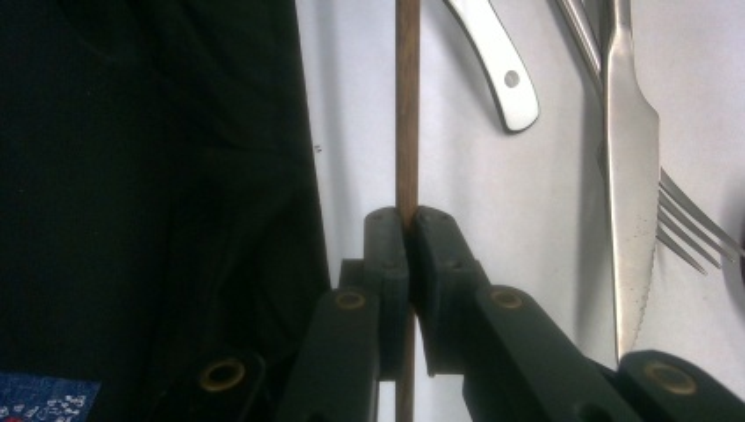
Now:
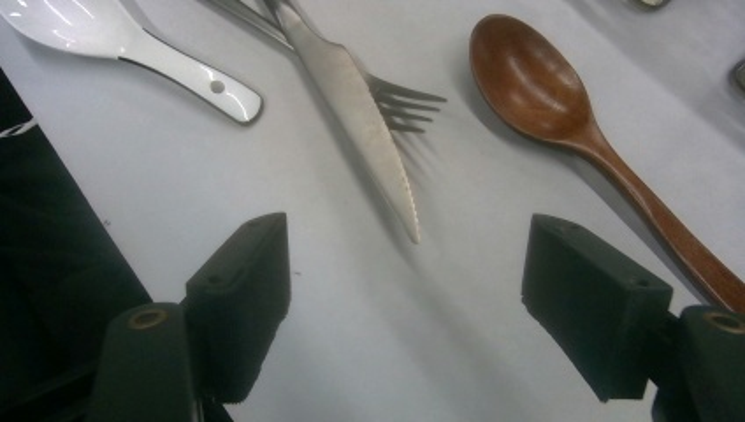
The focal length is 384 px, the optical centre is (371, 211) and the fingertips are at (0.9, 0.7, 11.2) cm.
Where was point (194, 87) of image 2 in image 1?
[491, 67]
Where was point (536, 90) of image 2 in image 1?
out of view
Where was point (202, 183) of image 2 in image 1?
[433, 166]
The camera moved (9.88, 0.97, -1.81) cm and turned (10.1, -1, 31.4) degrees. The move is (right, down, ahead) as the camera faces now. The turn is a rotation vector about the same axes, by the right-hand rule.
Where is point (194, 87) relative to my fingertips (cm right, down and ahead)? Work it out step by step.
In image 1: (491, 67)
Lens distortion: small
With the camera's turn undone = (491, 67) rotated by (-10.1, 1, -31.4) degrees = (421, 97)
Parallax in x = 421 - 194 = 227 px
Pixels from centre = 421 - 371 = 50 px
Depth = (focal length * move right - pixels from centre * move ahead) / parallax = (384 * 9.88 - 50 * (-1.81)) / 227 = (3793.92 - (-90.5)) / 227 = 3884.42 / 227 = 17.1 cm
Right of the camera = (x - centre x) * depth / focal length = (194 - 371) * 17.1 / 384 = -7.9 cm
Down from the camera = (y - centre y) * depth / focal length = (87 - 211) * 17.1 / 384 = -5.5 cm
Offset = (right, down, depth) - fingertips = (-7.9, -5.5, 17.1) - (0.9, 0.7, 11.2) = (-8.8, -6.2, 5.9) cm
Is that point where the fingertips would close? no
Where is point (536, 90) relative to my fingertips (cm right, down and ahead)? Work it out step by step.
In image 1: out of view, so can't triangulate
Estimated depth ~ 16.3 cm
Right of the camera = (x - centre x) * depth / focal length = (536 - 371) * 16.3 / 384 = 7.0 cm
Down from the camera = (y - centre y) * depth / focal length = (90 - 211) * 16.3 / 384 = -5.1 cm
Offset = (right, down, depth) - fingertips = (7.0, -5.1, 16.3) - (0.9, 0.7, 11.2) = (6.1, -5.8, 5.1) cm
Is that point where the fingertips would close? no
